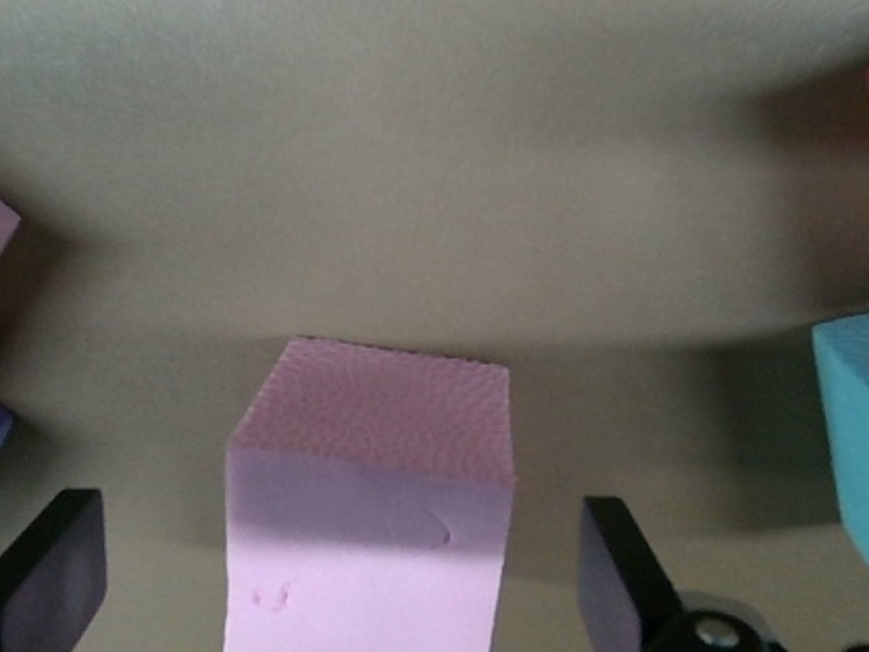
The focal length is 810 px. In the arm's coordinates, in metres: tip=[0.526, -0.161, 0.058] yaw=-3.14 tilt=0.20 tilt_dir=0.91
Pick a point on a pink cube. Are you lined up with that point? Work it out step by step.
Pink cube: pixel (371, 528)
Spot straight below the gripper: (348, 519)
Gap right in the image ≈ 0.004 m
Gap up in the image ≈ -0.002 m
Image right, in the arm's axes = (cos(yaw), sin(yaw)) = (cos(-3.14), sin(-3.14)) = (-1.000, -0.002)
Image up, in the arm's axes = (-sin(yaw), cos(yaw)) = (0.002, -1.000)
Move = gap right * image right + gap up * image up = 0.004 * (-1.000, -0.002) + (-0.002) * (0.002, -1.000) = (-0.004, 0.002) m
Goal = tip + move = (0.526, -0.161) + (-0.004, 0.002) = (0.522, -0.159) m
Distance to move = sqrt((-0.004)^2 + 0.002^2) = 0.004 m
Lined up (within 0.02 m)? 0.004 < 0.02, so yes
